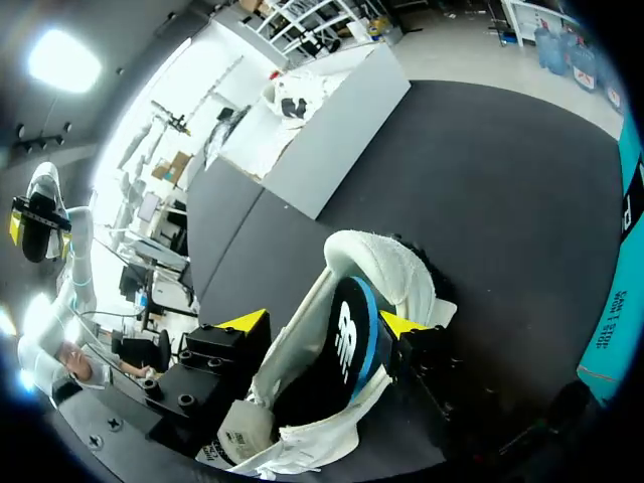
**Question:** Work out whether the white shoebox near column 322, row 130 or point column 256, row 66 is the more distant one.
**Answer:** Point column 256, row 66.

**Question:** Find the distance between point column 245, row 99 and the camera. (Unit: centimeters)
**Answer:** Approximately 346.4 cm.

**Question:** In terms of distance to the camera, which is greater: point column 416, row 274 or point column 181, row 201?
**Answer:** Point column 181, row 201.

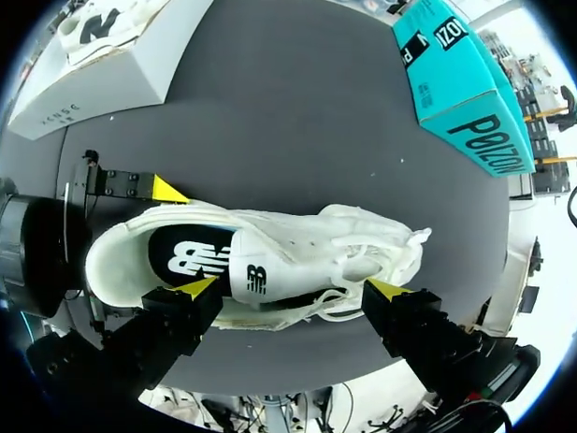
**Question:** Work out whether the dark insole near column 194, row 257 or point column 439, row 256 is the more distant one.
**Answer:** Point column 439, row 256.

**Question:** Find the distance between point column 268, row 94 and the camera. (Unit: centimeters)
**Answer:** Approximately 19.4 cm.

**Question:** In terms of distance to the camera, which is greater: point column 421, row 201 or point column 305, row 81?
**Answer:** Point column 421, row 201.

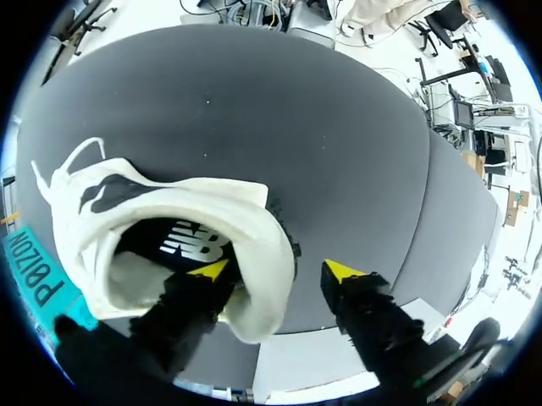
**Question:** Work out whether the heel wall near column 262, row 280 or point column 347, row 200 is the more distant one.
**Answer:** Point column 347, row 200.

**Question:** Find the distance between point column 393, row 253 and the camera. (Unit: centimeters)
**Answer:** Approximately 21.5 cm.

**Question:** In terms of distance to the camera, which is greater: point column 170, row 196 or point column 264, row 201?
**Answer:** Point column 264, row 201.

